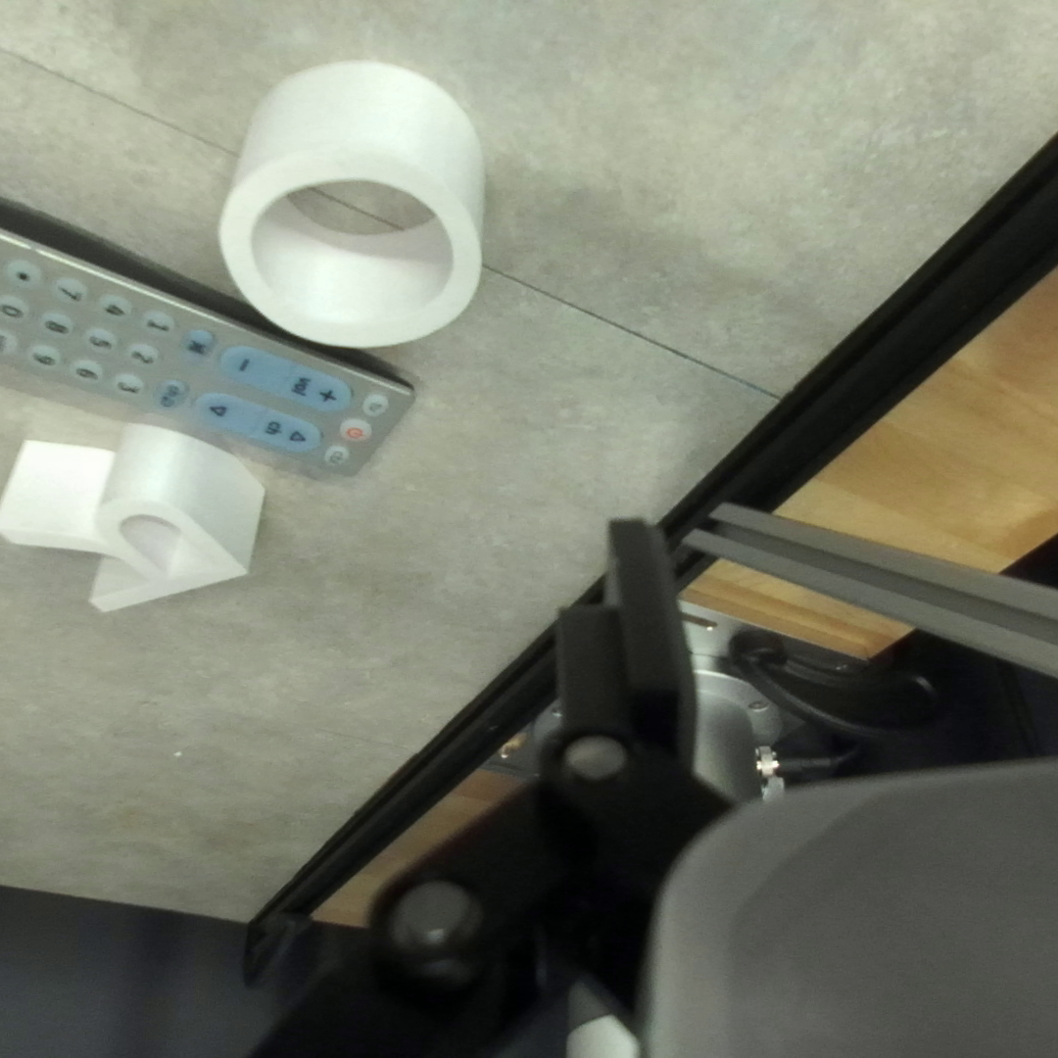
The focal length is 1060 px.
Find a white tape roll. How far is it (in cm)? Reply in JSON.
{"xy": [359, 122], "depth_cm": 25.3}
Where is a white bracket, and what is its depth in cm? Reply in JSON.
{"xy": [150, 504], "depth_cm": 34.5}
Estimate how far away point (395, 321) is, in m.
0.287
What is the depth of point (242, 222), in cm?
26.1
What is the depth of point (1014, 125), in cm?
29.0
